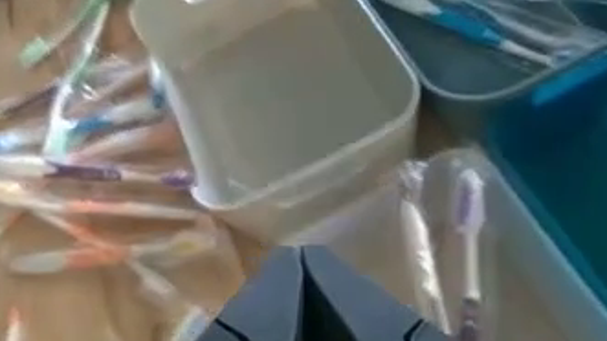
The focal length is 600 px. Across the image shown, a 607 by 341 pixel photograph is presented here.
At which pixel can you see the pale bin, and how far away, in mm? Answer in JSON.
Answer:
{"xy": [283, 83], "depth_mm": 444}

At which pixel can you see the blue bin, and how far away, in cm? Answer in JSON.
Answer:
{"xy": [598, 180], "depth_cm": 34.8}

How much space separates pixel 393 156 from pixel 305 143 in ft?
0.33

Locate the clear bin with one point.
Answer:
(514,275)

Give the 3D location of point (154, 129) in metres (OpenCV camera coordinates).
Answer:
(-0.112, -0.031, 0.439)

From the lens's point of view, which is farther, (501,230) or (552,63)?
(552,63)

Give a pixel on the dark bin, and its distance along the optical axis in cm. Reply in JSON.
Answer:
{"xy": [457, 0], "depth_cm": 41.4}

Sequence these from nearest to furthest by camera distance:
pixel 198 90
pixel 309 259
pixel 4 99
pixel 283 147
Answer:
pixel 309 259, pixel 283 147, pixel 198 90, pixel 4 99

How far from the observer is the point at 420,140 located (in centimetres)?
33.8

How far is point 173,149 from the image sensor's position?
43.3 cm

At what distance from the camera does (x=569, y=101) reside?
33.5 cm

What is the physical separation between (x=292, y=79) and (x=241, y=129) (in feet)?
0.17

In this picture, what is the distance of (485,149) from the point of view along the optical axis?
31.7 cm

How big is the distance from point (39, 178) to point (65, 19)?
0.611ft

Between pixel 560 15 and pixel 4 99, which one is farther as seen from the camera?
pixel 4 99

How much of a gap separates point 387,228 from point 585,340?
105 millimetres

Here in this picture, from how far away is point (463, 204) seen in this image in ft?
0.98

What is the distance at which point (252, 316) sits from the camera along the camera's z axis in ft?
0.25

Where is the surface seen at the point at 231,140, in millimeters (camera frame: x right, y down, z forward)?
(-53, -22, 433)

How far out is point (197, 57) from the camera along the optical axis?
46.3cm

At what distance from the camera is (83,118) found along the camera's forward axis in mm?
458
